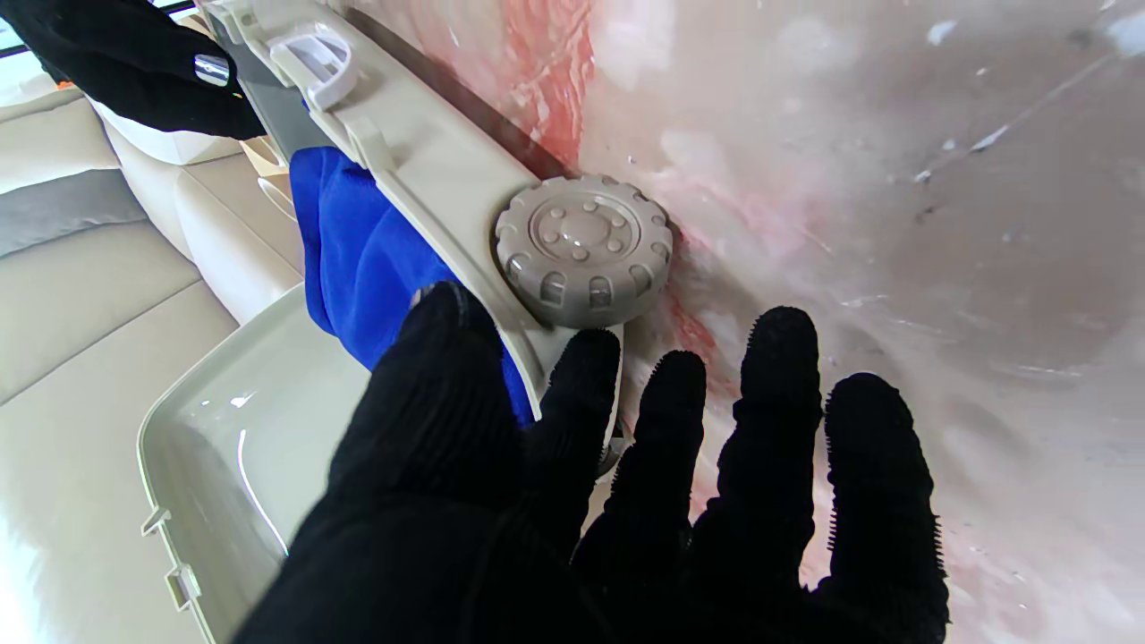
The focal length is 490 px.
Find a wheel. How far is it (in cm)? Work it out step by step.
Location: (582, 249)
Opposite edges: (496, 257), (674, 246)
Apparent size = √((674 − 496)² + (257 − 246)²) = 178 px
Real size ≈ 5.6 cm
Depth = focal length × real size / apparent size = 490 × 5.6 / 178 = 15.4 cm
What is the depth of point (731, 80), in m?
0.122
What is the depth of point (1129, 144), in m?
0.076
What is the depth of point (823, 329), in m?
0.145
